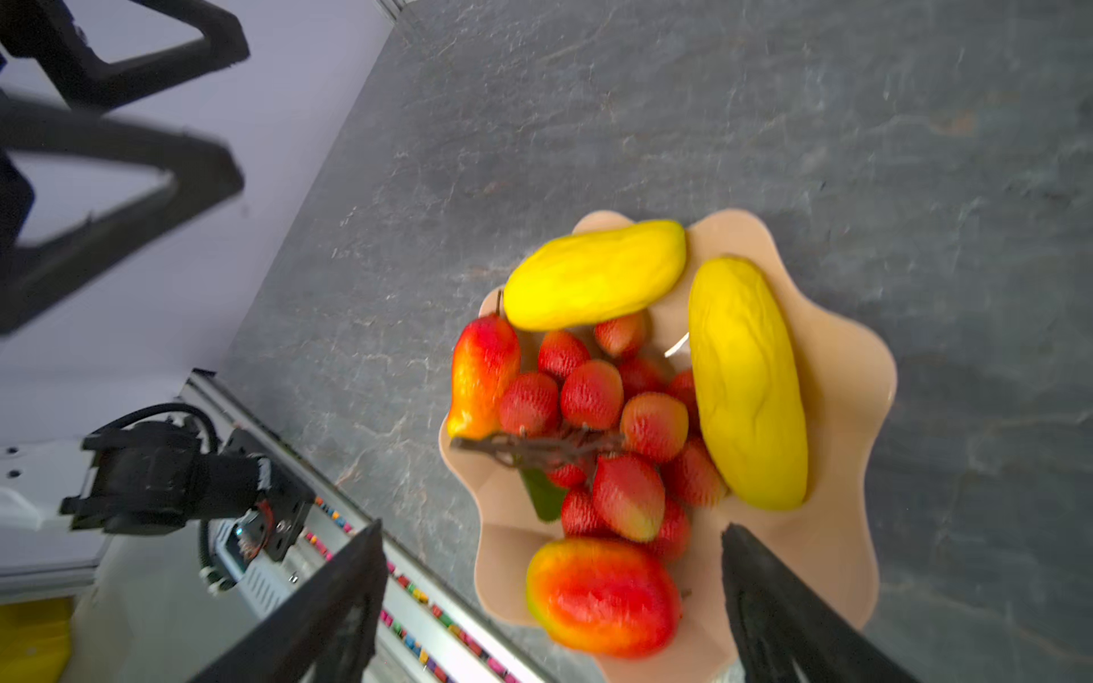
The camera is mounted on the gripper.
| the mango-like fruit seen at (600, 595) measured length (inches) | 3.0 |
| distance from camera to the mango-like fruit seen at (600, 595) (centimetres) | 17.6 |
